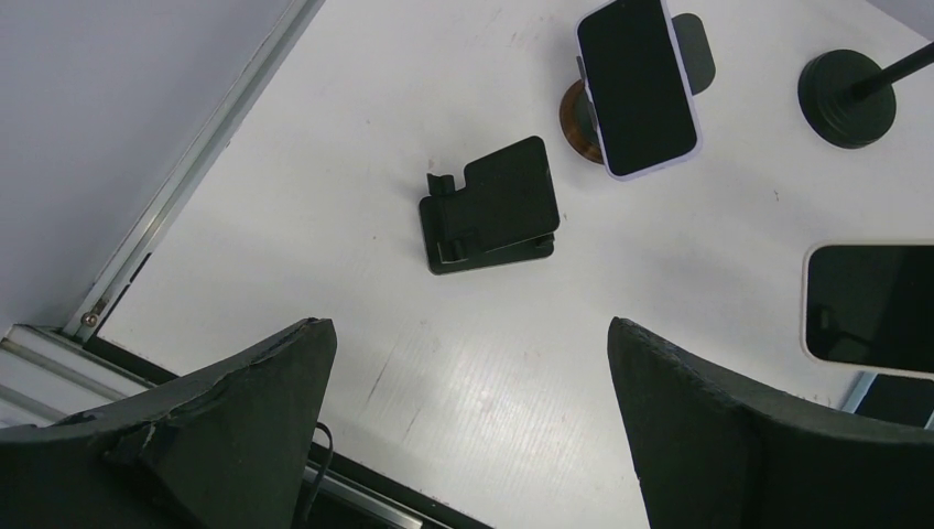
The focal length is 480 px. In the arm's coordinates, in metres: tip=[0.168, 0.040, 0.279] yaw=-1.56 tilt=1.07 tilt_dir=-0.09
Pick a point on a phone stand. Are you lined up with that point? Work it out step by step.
Phone stand: pixel (491, 220)
Spot straight below the gripper: (416, 348)
Offset right in the image ≈ 0.046 m
Offset up in the image ≈ 0.090 m
Image right, in the arm's axes = (cos(yaw), sin(yaw)) = (cos(-1.56), sin(-1.56)) = (0.011, -1.000)
Image up, in the arm's axes = (-sin(yaw), cos(yaw)) = (1.000, 0.011)
Move = offset right × image right + offset up × image up = 0.046 × (0.011, -1.000) + 0.090 × (1.000, 0.011) = (0.091, -0.045) m
Target = tip + move = (0.168, 0.040) + (0.091, -0.045) = (0.259, -0.005) m
Length of the move = √(0.091² + (-0.045)²) = 0.102 m
Lined up (within 0.02 m)? 0.102 ≥ 0.02, so no
